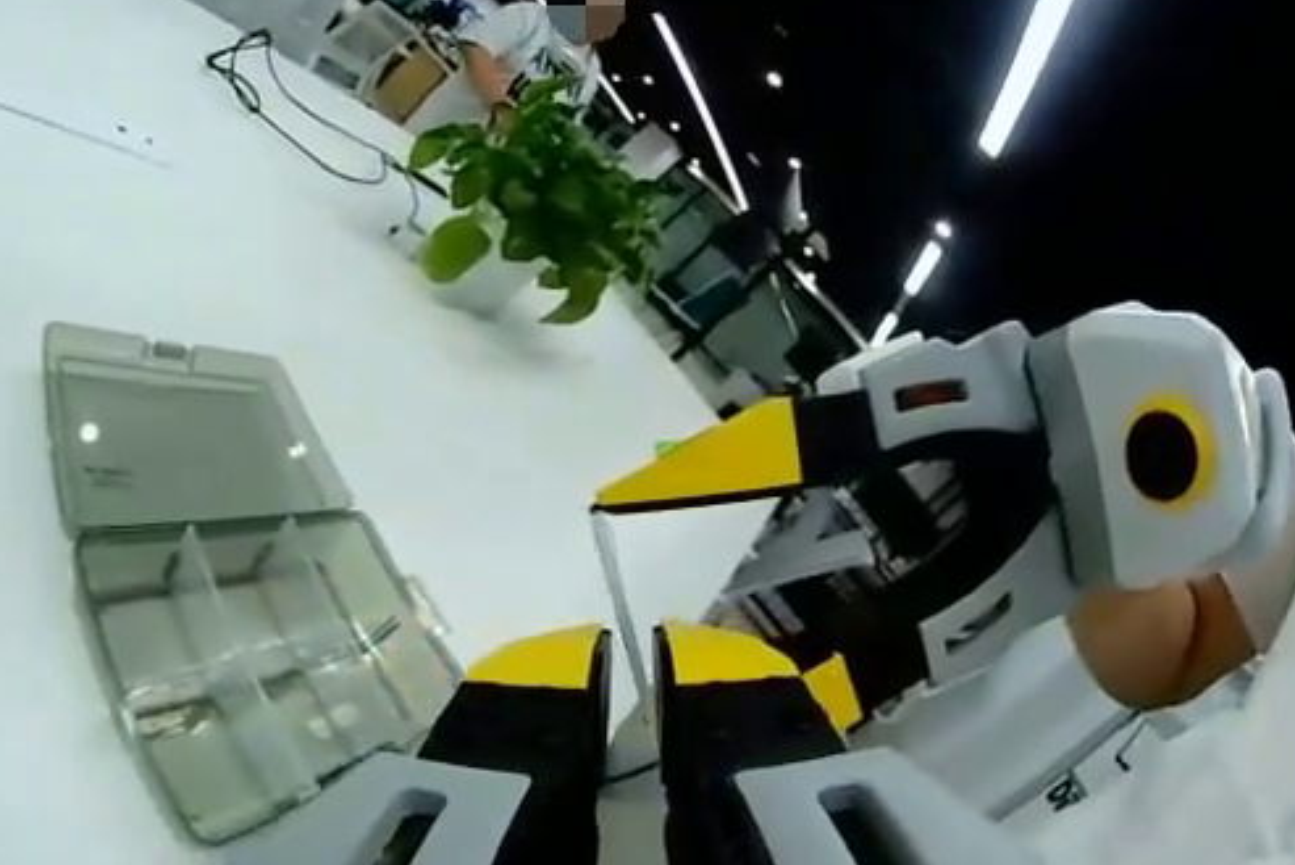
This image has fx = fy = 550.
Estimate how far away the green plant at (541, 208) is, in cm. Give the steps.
True span ~ 26.7 cm
Edge pixels: (423, 262), (625, 171)
Span in pixels = sqrt((625 - 423)**2 + (262 - 171)**2) = 222 px
Distance from the camera = focal length * true span / span in pixels = 550 * 26.7 / 222 = 66.1 cm
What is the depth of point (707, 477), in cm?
11.9
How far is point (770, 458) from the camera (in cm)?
12.1
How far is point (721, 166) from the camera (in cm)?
535.9
